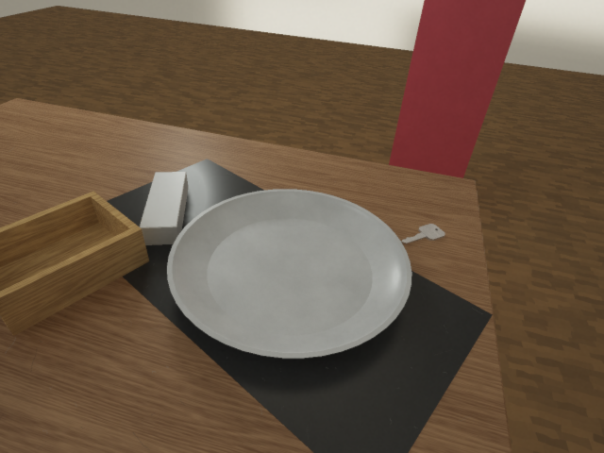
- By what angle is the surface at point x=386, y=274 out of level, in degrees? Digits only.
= 27
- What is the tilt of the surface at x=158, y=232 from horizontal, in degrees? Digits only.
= 89
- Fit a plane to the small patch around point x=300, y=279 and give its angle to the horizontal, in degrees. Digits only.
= 0
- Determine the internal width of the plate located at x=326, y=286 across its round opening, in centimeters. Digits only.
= 23
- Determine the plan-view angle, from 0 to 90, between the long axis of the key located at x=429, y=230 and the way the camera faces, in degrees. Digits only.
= 60
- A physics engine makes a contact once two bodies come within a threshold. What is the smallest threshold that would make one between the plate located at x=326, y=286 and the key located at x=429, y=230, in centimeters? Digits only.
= 3
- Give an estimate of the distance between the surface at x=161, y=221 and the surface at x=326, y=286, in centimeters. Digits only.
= 19
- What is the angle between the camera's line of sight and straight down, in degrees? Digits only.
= 52
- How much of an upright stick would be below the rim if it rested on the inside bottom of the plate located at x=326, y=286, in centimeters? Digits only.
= 2
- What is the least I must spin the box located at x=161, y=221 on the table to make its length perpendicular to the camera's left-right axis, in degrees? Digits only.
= 10
